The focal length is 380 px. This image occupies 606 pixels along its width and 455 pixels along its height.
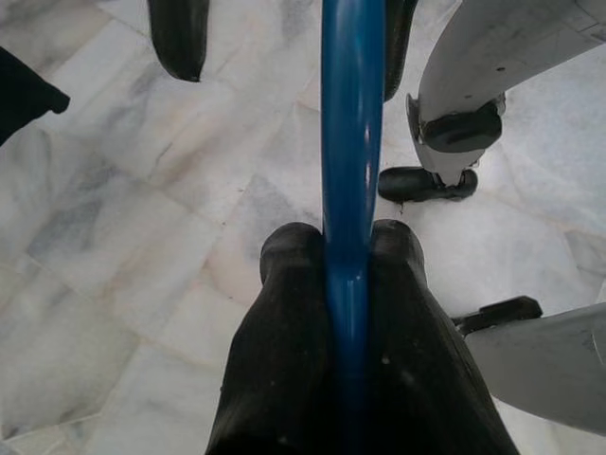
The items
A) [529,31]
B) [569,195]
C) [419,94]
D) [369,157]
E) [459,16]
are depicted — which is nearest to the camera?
[369,157]

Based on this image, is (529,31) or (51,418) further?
(51,418)

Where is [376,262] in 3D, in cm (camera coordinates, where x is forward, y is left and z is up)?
(7.7, -1.5, -0.6)

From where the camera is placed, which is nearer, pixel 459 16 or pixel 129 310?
pixel 459 16

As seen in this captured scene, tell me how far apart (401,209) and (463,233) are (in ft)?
0.409

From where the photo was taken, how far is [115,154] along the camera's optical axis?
86.7cm

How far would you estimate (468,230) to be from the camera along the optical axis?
719 mm

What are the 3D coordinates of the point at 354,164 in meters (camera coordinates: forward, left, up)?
(0.069, -0.009, 0.012)

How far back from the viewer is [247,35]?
0.860 m

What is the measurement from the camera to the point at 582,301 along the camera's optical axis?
0.679 meters

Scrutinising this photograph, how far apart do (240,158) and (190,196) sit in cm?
13.4

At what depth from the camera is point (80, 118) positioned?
0.894 m

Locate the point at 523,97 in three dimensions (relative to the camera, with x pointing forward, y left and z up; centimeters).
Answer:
(74.5, -43.6, 26.5)

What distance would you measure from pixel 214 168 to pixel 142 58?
34.1cm

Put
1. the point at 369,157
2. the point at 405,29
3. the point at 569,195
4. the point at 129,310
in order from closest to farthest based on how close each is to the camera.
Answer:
the point at 369,157 → the point at 405,29 → the point at 569,195 → the point at 129,310

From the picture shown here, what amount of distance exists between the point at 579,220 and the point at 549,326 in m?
0.571

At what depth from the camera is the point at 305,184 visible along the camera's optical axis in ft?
2.564

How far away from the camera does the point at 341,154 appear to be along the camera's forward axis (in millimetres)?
69

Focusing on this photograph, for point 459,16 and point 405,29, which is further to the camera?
point 459,16

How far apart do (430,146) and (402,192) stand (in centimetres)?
30.4

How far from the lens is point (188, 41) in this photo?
0.340 feet

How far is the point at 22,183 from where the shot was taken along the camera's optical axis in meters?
0.895

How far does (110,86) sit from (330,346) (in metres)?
1.016
